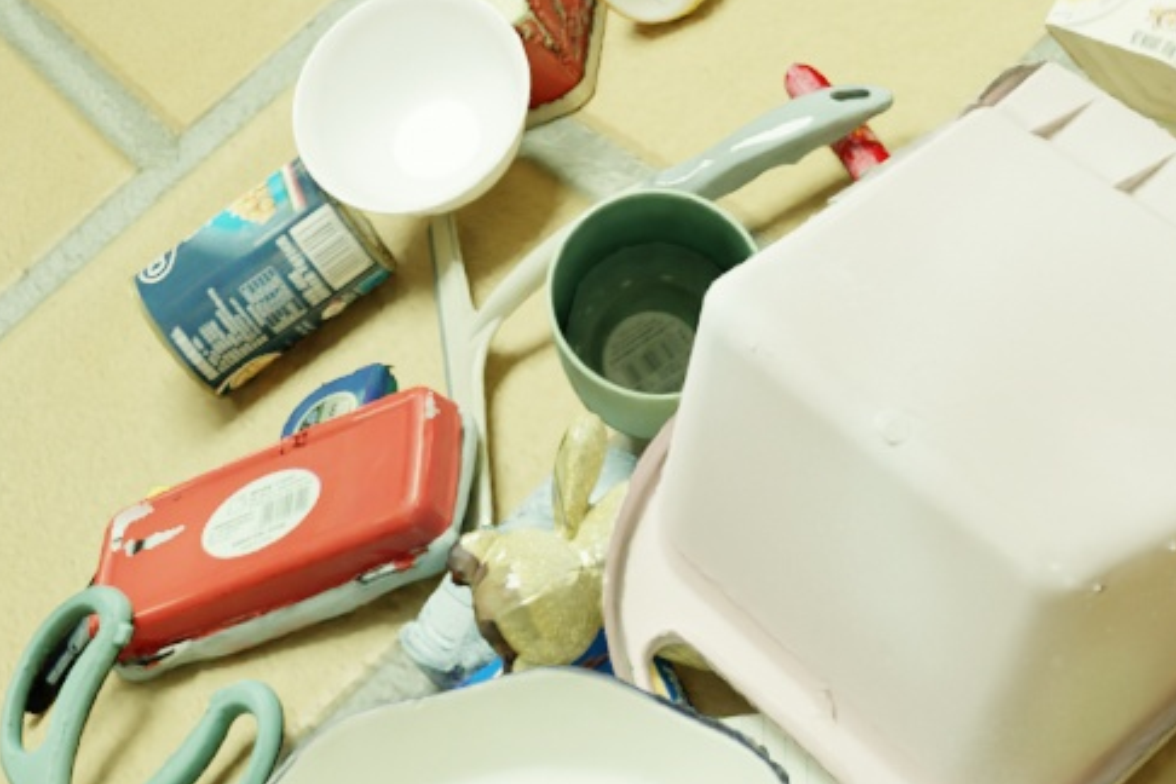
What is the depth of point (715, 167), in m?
0.958
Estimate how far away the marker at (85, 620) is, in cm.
103.0
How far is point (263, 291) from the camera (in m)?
1.055
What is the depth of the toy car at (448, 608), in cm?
88.4
